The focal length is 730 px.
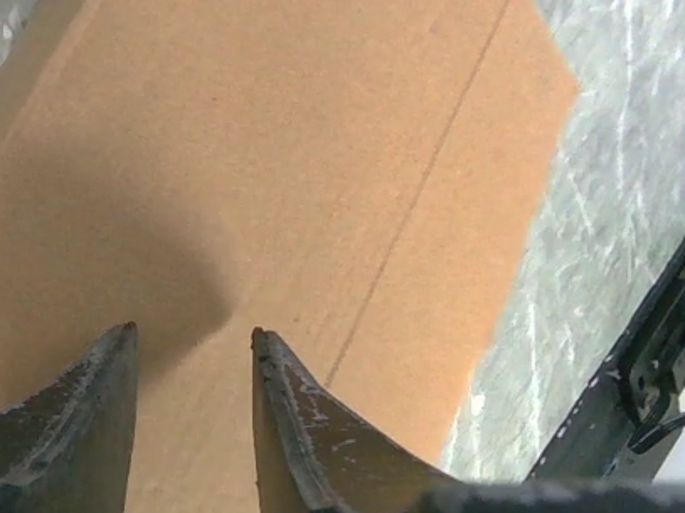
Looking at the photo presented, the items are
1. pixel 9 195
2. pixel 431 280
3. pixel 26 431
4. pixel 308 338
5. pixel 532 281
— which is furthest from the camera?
pixel 532 281

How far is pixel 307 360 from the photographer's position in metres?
0.18

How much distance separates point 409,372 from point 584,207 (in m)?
0.24

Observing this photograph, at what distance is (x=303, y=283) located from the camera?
0.18 m

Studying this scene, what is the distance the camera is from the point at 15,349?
14.0 cm

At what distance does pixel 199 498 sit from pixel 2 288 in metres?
0.07

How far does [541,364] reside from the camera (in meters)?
0.40

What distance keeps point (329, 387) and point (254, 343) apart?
0.182 ft

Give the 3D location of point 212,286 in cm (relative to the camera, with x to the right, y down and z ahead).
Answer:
(-3.0, 0.7, 16.3)

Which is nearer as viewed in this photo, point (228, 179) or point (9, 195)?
point (9, 195)

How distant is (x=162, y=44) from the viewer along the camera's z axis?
0.15m

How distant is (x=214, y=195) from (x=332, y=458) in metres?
0.09

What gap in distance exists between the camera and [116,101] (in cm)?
14.8

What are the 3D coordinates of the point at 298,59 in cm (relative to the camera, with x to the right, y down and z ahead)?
(-1.1, -4.6, 17.1)

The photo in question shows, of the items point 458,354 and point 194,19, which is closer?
point 194,19

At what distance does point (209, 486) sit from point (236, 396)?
0.074ft

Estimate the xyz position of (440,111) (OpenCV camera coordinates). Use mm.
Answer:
(24, -38, 196)

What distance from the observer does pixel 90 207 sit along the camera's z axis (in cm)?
14.6

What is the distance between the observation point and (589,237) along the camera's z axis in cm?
41.2

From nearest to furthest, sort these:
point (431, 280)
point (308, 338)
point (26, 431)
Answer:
point (26, 431), point (308, 338), point (431, 280)

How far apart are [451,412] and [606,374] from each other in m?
0.27

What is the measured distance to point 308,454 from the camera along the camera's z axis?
84mm

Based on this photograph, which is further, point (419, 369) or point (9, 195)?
point (419, 369)
